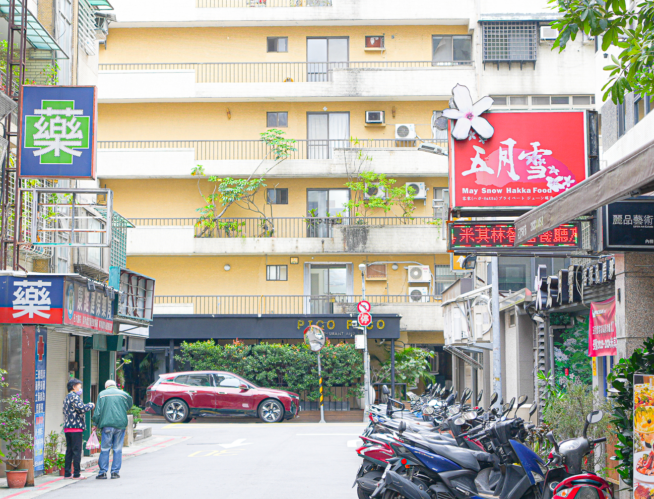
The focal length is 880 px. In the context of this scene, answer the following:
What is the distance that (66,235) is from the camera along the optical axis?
57.9 ft

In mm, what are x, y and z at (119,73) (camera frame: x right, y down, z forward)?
(-8330, -7059, 35548)

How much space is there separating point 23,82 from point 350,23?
75.7ft

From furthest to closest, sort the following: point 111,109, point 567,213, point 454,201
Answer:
point 111,109 > point 454,201 > point 567,213

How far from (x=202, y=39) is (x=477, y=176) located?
26.7 m

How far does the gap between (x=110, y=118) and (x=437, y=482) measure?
1175 inches

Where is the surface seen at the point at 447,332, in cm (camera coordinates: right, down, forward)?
(372, 257, 2702)

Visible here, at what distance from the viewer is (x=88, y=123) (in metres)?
13.8

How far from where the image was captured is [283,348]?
102ft

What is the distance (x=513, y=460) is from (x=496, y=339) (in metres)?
8.51

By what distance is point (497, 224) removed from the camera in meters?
11.7

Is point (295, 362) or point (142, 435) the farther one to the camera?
point (295, 362)

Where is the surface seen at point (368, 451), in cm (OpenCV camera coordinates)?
(50, 245, 1059)

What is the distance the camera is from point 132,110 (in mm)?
36436

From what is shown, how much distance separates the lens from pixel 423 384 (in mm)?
34611

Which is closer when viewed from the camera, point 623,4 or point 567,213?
point 567,213

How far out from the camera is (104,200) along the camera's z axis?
95.1 feet

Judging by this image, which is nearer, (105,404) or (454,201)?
(454,201)

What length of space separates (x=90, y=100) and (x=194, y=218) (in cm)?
2215

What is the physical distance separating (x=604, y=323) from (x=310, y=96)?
25049 mm

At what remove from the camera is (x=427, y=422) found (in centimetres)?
1472

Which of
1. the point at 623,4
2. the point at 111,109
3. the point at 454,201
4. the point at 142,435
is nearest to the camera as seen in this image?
the point at 623,4

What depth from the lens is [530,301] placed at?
17.0m
